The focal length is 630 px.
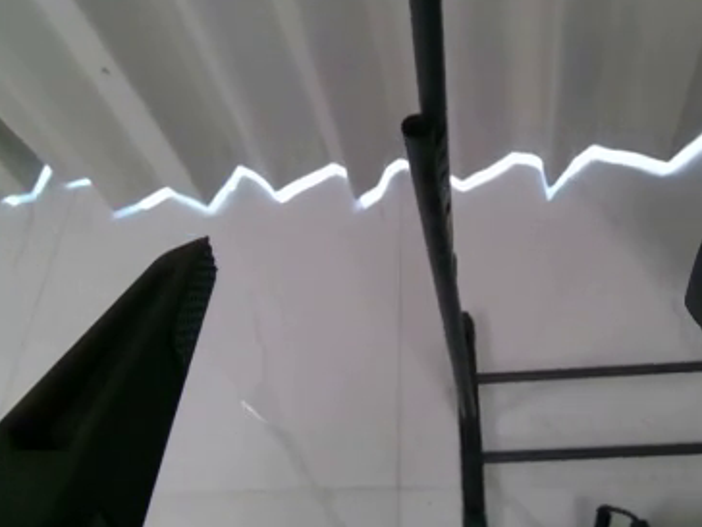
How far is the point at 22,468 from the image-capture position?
14.2 centimetres

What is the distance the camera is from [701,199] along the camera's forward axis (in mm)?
1212

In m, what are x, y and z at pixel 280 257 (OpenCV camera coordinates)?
(-0.145, -0.011, 1.315)

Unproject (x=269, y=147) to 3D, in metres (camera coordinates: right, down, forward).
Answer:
(-0.177, -0.251, 1.387)

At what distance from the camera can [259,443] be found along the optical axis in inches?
44.07

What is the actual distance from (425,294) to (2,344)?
86.1cm

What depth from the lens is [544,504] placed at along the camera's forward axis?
98.3 centimetres

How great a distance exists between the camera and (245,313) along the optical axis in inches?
49.65

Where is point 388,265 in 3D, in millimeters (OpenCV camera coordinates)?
(75, 5, 1265)

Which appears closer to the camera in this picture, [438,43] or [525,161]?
[438,43]

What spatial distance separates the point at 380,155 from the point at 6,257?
85.4cm

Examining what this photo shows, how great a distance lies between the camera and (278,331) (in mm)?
1230

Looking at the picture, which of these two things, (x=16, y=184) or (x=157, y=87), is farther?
(x=16, y=184)

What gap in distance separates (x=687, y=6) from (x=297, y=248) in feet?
2.752

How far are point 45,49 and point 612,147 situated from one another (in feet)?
3.697

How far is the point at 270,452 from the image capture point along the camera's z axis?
3.634 feet

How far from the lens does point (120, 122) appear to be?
1.350 metres

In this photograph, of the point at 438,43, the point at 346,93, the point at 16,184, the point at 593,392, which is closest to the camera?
the point at 438,43

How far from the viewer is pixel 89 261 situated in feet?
4.578

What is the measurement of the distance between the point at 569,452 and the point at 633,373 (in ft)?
0.606

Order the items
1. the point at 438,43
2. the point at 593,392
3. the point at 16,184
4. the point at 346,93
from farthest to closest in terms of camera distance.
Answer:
1. the point at 16,184
2. the point at 346,93
3. the point at 593,392
4. the point at 438,43

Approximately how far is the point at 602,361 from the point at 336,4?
79.4 centimetres

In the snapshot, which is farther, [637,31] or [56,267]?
[56,267]
